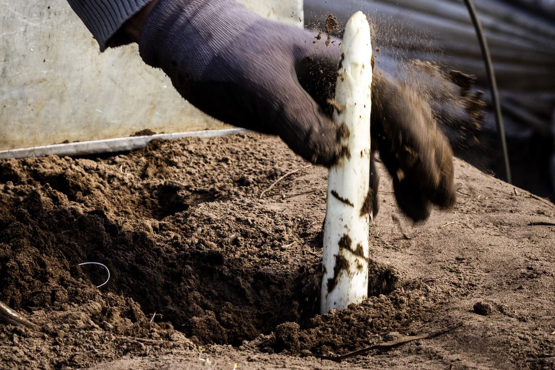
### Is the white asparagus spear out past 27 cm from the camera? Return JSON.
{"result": true}

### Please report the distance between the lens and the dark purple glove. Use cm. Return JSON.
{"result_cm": 52.6}

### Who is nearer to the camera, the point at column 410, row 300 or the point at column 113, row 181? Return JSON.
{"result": "point at column 410, row 300"}

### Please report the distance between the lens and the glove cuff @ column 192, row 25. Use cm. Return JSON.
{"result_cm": 53.9}

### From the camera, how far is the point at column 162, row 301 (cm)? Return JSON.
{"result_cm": 60.5}

